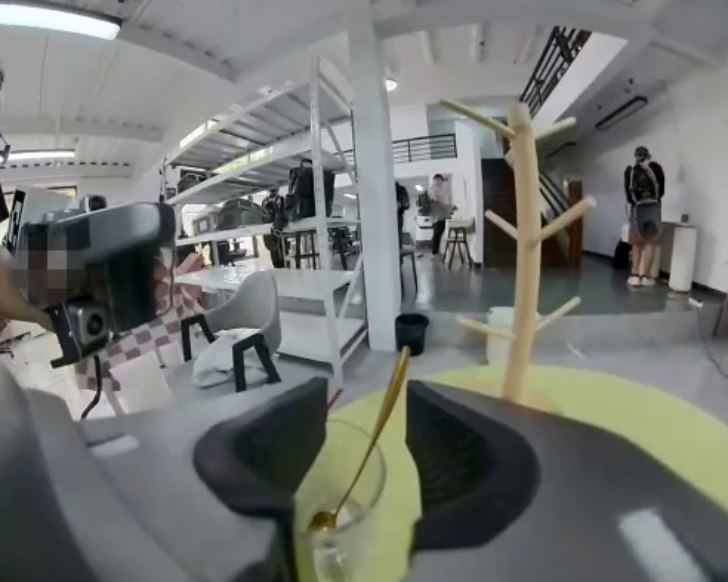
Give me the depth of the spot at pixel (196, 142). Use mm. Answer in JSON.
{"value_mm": 1456}
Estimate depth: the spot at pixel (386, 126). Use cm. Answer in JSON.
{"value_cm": 148.7}
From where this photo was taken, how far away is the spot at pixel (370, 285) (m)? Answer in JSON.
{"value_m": 1.820}
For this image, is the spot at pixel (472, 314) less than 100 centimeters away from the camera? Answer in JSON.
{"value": false}
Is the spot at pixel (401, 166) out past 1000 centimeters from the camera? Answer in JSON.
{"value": false}
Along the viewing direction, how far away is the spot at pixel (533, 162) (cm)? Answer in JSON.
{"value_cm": 15.0}
